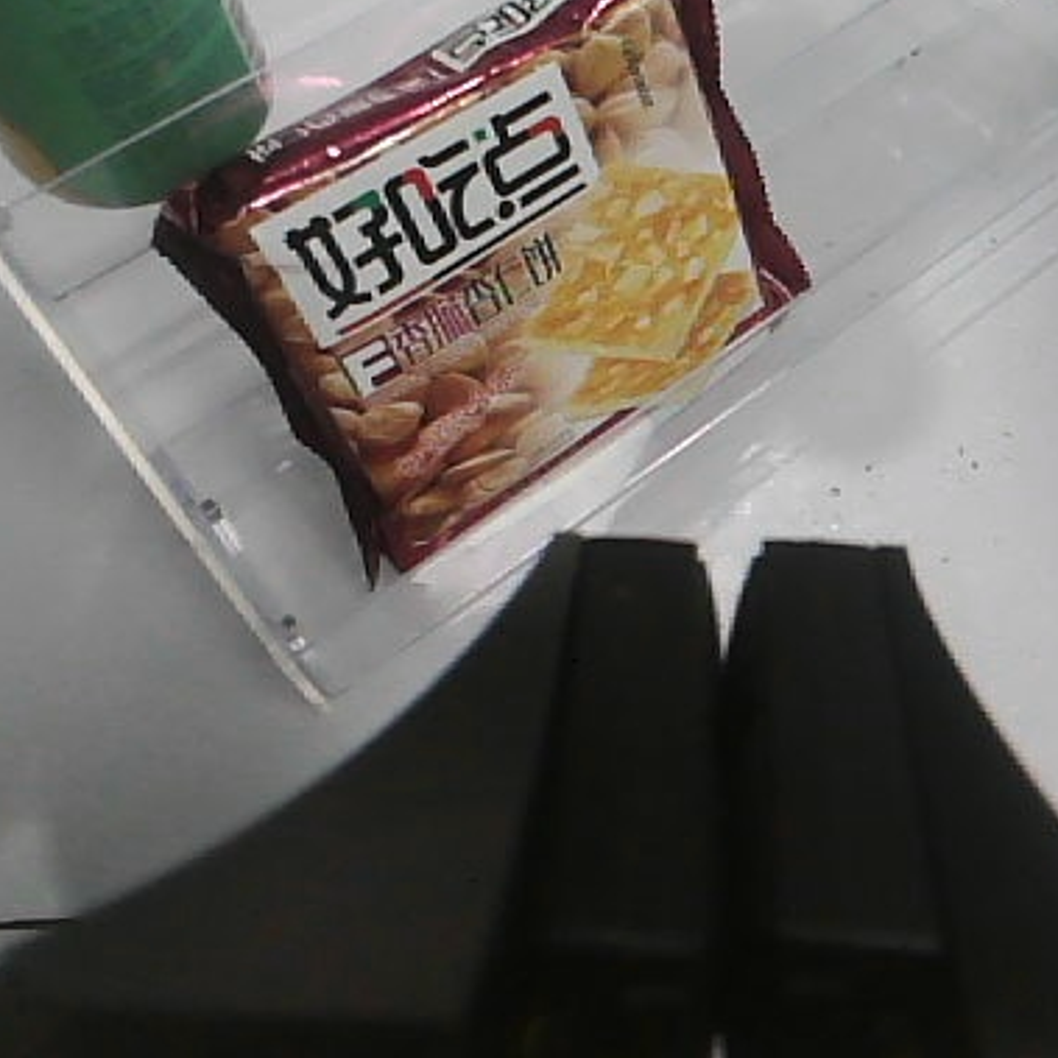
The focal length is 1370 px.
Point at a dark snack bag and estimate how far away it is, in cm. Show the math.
Pixel: (489, 258)
Edge pixels: (278, 390), (727, 103)
Size in pixels = √((727 − 278)² + (390 − 103)²) = 533 px
True size ≈ 13.4 cm
Depth = focal length × true size ÷ size in pixels = 1370 × 13.4 ÷ 533 = 34.4 cm
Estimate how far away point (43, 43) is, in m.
0.288
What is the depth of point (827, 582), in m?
0.110
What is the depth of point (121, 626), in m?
0.380
